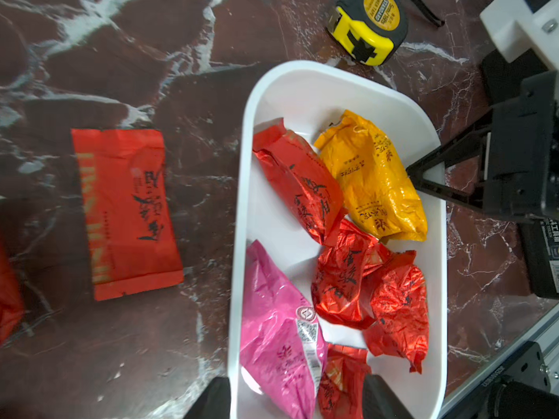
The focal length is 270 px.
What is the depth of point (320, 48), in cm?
26.9
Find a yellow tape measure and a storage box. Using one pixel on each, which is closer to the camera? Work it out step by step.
Yellow tape measure: at (369, 29), depth ≈ 25.4 cm
Storage box: at (327, 77), depth ≈ 18.3 cm
Comparison: 18.3 < 25.4
Closer: storage box
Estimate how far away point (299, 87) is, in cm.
18.7
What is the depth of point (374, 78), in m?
0.30
